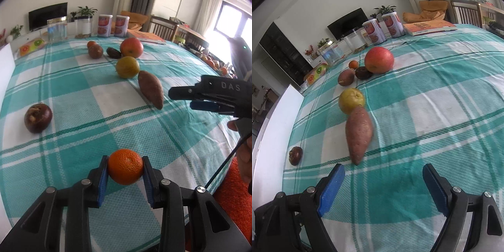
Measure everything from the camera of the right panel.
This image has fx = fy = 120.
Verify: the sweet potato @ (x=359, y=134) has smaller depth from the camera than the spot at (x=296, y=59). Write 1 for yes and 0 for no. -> 1
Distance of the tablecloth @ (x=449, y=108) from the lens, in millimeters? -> 146 millimeters.
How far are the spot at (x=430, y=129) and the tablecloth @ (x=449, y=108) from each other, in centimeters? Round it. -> Straight line: 4 centimeters.
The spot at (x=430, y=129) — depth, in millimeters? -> Close to 143 millimeters.
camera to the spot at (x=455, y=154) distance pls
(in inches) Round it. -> Looks like 4 inches.
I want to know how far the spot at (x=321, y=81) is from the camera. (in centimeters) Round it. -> Its depth is about 46 centimeters.
